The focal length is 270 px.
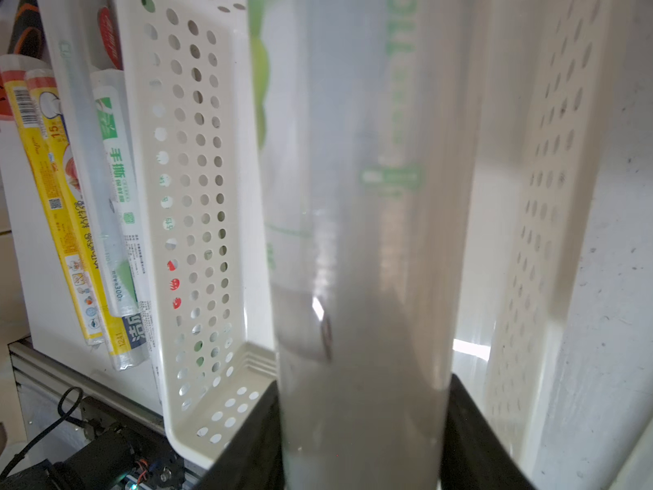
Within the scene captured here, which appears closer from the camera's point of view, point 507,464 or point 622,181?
point 507,464

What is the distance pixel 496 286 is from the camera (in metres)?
0.185

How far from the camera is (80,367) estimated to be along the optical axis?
0.442m

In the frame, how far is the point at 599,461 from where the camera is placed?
0.582 ft

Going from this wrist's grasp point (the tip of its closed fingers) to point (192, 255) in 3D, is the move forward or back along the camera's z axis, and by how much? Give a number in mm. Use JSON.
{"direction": "forward", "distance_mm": 134}

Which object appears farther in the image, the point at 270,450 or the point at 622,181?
the point at 622,181

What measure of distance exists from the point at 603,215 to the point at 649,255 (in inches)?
1.34

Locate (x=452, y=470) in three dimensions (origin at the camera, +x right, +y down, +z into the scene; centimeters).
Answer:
(3.2, 5.3, 6.7)

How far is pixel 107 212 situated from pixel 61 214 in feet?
0.292

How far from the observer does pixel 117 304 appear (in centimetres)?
28.8

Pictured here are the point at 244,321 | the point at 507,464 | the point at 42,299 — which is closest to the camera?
the point at 507,464

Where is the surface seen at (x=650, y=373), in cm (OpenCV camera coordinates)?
(20.8, 7.7, 15.5)

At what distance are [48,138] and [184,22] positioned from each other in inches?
7.88

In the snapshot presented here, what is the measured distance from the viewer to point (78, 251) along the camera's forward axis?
1.030 ft

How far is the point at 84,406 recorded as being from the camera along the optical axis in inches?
17.60

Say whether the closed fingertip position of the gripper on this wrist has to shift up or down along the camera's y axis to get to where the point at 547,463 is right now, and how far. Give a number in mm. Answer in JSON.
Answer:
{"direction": "down", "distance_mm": 105}

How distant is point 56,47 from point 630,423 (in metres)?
0.515

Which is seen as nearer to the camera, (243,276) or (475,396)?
(475,396)

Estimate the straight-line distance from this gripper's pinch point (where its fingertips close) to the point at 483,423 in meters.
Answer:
0.037

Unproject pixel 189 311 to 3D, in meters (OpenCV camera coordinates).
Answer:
(-0.108, 0.050, 0.233)

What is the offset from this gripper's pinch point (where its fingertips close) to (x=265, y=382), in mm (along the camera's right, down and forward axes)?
(-76, 81, 197)

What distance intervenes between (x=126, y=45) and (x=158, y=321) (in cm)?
16.5

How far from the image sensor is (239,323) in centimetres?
28.4

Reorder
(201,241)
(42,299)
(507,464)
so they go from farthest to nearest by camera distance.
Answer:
1. (42,299)
2. (201,241)
3. (507,464)

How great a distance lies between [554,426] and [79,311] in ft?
1.484

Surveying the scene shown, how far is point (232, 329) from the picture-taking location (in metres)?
0.277

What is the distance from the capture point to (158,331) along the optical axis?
0.215m
